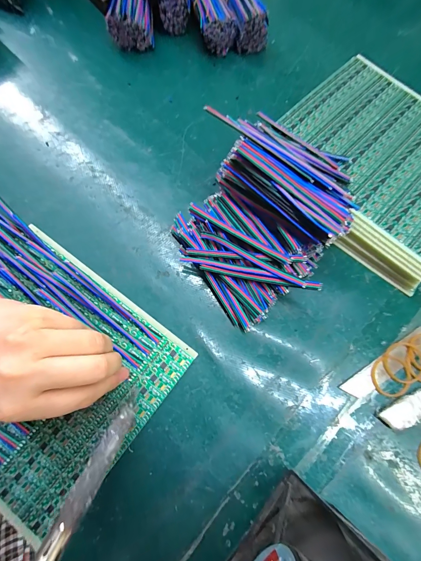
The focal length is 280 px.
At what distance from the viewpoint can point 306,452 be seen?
0.678 ft

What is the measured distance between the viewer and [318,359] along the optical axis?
228 millimetres

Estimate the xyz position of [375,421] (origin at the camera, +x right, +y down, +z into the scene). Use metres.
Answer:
(0.131, 0.111, 0.216)

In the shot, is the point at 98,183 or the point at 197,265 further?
the point at 98,183

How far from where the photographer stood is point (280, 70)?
0.34 m

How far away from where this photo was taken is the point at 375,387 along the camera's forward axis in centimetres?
22.3

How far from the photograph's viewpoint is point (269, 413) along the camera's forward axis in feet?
0.70

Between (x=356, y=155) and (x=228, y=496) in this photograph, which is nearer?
(x=228, y=496)

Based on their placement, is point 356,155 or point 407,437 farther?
point 356,155

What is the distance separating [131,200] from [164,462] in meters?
0.23

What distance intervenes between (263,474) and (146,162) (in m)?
0.30

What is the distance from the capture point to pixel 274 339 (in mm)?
233

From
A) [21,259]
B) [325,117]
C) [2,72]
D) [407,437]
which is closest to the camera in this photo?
[407,437]

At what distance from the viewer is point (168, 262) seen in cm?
25.8

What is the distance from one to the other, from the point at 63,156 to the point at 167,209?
0.409ft

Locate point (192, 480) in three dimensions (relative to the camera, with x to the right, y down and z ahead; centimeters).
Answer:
(-1.3, 14.6, 19.9)

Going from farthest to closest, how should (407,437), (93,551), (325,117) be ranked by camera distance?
(325,117), (407,437), (93,551)

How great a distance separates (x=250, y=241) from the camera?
0.764 feet

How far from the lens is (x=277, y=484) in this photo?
19.9 cm

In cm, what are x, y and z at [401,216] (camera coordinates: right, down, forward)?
(16.8, -5.6, 24.6)

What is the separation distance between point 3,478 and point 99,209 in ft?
0.74

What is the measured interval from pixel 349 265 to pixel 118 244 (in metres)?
0.22

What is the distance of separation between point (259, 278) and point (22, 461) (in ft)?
0.73
